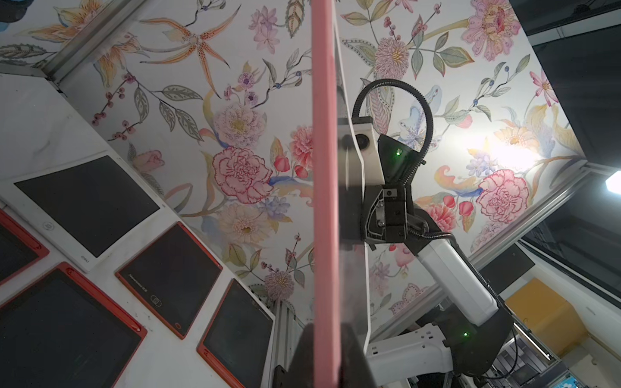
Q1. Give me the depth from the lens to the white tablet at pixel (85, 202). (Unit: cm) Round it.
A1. 50cm

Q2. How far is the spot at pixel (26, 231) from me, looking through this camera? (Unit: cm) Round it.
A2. 39cm

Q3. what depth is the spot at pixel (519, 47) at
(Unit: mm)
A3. 702mm

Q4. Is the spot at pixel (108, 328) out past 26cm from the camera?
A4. yes

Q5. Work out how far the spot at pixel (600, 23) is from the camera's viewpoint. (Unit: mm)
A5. 1511mm

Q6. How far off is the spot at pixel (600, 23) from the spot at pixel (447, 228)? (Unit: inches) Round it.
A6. 70in

